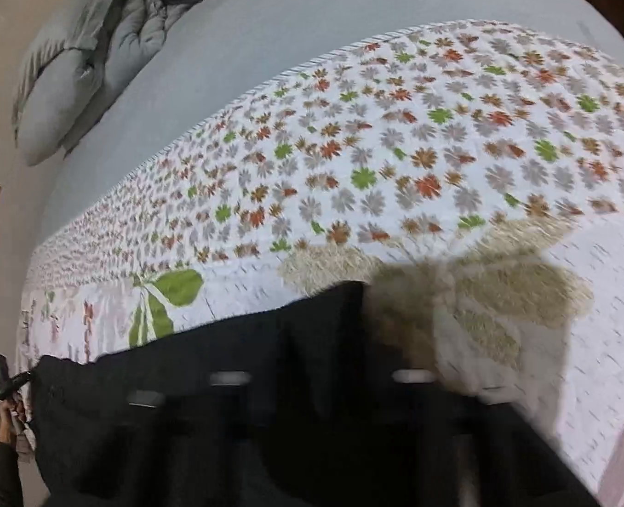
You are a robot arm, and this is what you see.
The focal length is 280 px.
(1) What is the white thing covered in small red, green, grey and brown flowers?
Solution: a patterned bed cover
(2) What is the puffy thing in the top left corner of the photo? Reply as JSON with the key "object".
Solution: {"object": "bunched-up grey bedding"}
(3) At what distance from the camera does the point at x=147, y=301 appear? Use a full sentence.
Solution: The point at x=147, y=301 sits 22.3 centimeters from the camera.
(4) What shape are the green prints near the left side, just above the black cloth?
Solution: leaf-shaped
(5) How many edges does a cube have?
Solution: twelve
